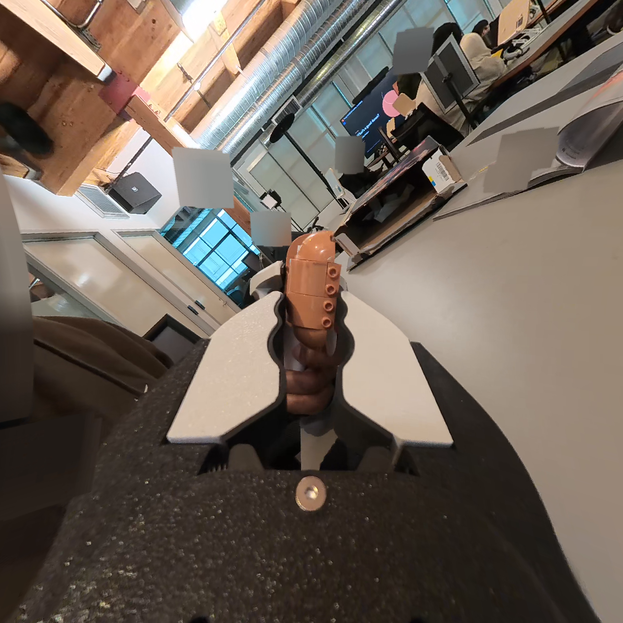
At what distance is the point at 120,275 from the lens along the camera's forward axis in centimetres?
272.8

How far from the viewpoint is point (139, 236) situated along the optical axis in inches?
143.22

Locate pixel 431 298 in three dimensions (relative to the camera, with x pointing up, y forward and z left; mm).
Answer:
(14, 276, -126)

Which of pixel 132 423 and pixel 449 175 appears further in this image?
pixel 449 175

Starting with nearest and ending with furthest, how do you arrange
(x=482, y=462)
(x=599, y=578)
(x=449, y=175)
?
(x=482, y=462), (x=599, y=578), (x=449, y=175)

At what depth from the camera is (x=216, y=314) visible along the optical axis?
3.761 meters

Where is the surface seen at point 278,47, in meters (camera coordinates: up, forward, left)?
(3.793, 3.751, 0.477)

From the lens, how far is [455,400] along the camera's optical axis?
7.3 centimetres

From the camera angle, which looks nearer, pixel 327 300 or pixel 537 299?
pixel 327 300

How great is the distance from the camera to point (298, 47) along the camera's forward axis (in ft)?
12.931

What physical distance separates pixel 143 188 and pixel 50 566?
4.849 metres

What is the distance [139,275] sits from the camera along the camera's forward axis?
297.7cm

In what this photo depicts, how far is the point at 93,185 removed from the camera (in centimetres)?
346.9

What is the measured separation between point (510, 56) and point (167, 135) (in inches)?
116.88

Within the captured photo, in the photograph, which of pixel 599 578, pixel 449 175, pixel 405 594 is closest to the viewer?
pixel 405 594

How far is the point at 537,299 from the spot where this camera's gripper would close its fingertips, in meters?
0.162

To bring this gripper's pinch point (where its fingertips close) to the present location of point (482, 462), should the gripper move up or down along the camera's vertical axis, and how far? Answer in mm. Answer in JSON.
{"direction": "down", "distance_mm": 43}

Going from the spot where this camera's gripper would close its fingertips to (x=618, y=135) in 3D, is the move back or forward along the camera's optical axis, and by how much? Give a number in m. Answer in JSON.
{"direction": "forward", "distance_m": 0.104}

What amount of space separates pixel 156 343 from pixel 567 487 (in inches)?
30.76

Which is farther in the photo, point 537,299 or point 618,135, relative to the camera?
point 618,135

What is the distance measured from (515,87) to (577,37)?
1.130 ft

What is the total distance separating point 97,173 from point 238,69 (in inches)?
98.59

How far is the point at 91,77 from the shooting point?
2.427 m

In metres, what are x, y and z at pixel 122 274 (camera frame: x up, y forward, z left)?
(0.387, 2.769, 2.002)

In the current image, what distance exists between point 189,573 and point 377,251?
21.13 inches

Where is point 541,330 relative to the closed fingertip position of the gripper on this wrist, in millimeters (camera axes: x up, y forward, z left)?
(-20, 20, -145)

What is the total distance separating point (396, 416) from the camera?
0.225ft
